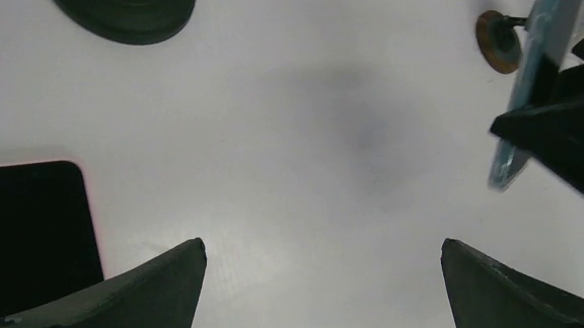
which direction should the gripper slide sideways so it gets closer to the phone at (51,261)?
left
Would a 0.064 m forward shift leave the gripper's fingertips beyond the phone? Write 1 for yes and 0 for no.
1
